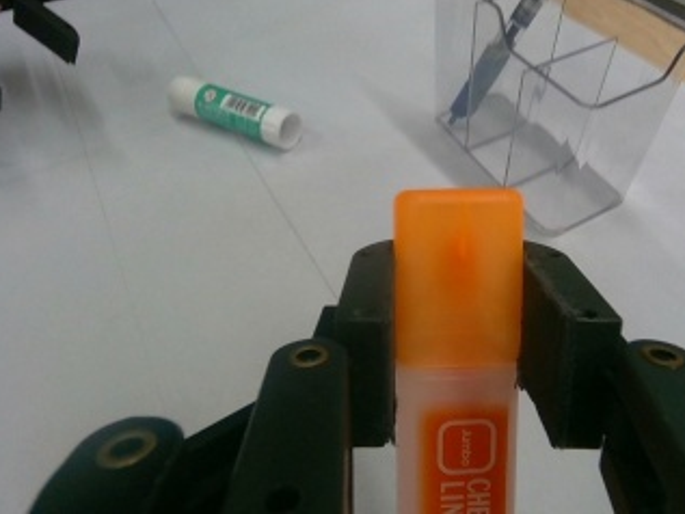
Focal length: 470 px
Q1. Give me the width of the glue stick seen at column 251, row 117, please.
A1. Approximately 24 millimeters

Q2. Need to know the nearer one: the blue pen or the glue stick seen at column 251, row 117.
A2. The blue pen

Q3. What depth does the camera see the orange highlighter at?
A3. Approximately 91 millimeters

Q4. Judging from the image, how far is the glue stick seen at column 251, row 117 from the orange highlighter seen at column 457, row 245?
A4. Approximately 249 millimeters

